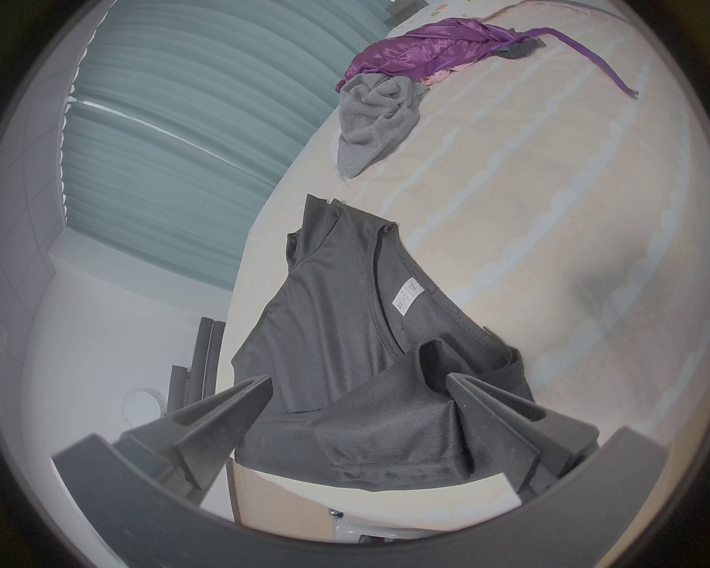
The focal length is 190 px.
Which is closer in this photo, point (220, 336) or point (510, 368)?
point (510, 368)

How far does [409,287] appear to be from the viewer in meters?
0.171

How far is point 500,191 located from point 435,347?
5.70 inches

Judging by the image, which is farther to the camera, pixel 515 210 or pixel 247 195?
pixel 247 195

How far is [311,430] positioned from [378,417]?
11.2 cm

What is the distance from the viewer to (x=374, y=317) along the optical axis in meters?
0.192

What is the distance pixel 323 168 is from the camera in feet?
1.612

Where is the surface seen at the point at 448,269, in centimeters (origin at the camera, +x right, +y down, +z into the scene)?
(8.1, -1.2, 15.5)

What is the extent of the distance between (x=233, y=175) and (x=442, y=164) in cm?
173.4

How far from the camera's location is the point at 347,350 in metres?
0.204

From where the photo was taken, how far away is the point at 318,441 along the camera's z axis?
18.5 cm

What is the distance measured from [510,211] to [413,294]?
0.110 metres

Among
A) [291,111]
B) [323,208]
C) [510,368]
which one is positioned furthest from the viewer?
[291,111]

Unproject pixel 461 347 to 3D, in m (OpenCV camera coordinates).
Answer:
(0.077, 0.045, 0.122)

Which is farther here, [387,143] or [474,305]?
[387,143]

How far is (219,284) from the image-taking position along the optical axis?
2312 mm

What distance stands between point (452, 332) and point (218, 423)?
0.146 m

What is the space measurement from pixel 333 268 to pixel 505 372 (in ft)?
0.770

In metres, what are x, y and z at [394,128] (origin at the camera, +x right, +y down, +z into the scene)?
(0.061, -0.239, 0.243)

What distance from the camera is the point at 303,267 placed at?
1.126ft

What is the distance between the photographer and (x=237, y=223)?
1662 mm

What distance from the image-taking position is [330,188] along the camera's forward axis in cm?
39.0

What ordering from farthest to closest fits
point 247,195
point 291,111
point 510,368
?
1. point 247,195
2. point 291,111
3. point 510,368
